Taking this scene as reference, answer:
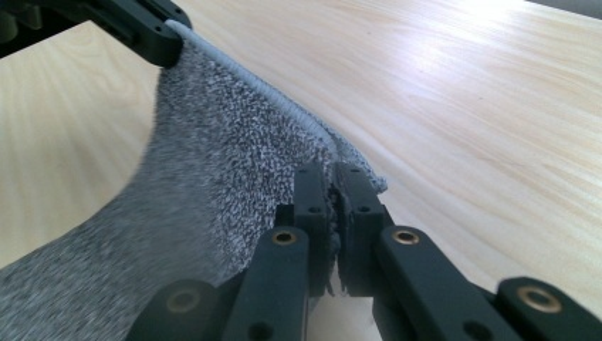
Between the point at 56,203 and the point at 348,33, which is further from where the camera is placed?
the point at 348,33

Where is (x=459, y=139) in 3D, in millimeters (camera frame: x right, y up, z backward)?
(108, 20, -209)

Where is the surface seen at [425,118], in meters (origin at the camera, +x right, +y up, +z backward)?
(0.091, 0.037, -0.225)

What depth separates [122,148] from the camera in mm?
254

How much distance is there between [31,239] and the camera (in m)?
0.211

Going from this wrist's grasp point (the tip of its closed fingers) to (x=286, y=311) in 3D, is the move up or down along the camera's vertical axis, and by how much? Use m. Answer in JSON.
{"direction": "down", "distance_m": 0.016}

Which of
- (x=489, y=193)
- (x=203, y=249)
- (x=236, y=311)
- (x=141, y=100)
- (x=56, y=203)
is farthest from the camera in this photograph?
(x=141, y=100)

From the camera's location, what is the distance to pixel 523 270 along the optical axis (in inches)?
6.10

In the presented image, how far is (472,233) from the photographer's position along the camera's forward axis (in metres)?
0.170

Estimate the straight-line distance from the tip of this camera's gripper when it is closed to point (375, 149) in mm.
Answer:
113

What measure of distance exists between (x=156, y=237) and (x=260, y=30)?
0.254 meters

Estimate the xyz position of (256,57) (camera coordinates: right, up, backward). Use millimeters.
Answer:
(-44, 111, -305)

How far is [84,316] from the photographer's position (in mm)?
152

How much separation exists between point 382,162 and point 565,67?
16.8cm

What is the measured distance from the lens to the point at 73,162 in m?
0.252

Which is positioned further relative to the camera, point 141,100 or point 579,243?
point 141,100

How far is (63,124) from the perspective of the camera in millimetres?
285

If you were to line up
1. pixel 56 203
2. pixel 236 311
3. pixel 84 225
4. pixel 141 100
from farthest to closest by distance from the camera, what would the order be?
pixel 141 100 → pixel 56 203 → pixel 84 225 → pixel 236 311

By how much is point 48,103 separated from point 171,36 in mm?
253

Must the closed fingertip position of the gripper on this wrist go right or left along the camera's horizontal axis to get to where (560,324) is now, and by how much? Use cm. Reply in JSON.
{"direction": "right", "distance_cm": 3.3}

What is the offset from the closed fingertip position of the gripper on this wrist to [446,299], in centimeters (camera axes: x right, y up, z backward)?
(1.6, -1.5, 6.0)

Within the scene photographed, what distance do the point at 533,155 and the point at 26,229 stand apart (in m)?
0.346

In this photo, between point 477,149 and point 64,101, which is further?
point 64,101

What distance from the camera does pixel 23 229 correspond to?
0.218m

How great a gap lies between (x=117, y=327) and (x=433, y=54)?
0.967 feet

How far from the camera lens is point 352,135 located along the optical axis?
225mm

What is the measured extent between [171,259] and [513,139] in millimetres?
223
